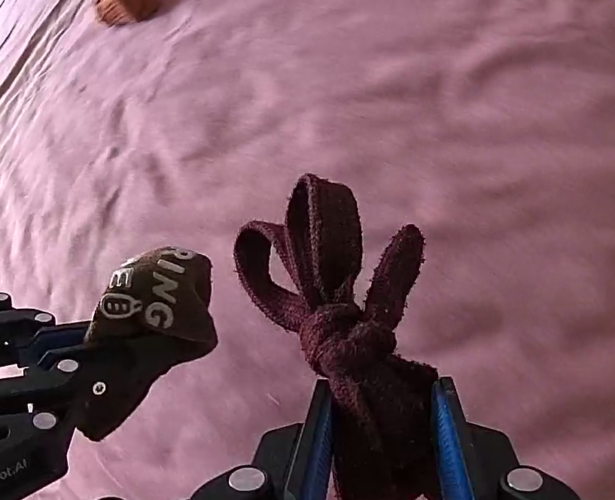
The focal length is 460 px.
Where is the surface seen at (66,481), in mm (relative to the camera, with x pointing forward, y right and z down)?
(299, -200, 176)

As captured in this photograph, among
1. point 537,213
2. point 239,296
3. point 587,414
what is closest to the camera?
point 587,414

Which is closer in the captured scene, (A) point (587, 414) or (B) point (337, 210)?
(B) point (337, 210)

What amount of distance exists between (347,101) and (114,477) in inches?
11.56

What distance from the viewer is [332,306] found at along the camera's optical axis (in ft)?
0.38

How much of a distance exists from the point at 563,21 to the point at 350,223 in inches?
8.75

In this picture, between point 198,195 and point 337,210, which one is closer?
point 337,210

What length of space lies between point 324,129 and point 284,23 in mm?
105

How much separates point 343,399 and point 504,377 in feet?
0.41

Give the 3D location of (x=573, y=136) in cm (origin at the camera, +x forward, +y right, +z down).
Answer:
(21.3, 14.0, -6.3)

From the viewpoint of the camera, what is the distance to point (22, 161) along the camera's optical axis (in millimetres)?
443

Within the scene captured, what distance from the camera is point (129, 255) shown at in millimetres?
315

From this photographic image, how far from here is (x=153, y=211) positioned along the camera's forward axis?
31.5 cm

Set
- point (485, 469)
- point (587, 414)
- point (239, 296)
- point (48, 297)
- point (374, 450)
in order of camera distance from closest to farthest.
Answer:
point (485, 469) → point (374, 450) → point (587, 414) → point (239, 296) → point (48, 297)

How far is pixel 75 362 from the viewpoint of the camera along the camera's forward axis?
130 mm

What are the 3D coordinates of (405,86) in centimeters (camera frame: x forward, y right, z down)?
(25.8, 5.5, -9.7)

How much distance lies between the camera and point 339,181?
25.8cm

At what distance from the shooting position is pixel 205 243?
0.938ft

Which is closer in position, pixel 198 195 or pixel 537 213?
pixel 537 213

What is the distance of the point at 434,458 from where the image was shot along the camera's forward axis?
0.10 meters

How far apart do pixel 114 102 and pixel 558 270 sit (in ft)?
1.24

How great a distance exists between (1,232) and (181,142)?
0.895 feet

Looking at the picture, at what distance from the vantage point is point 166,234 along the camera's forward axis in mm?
304
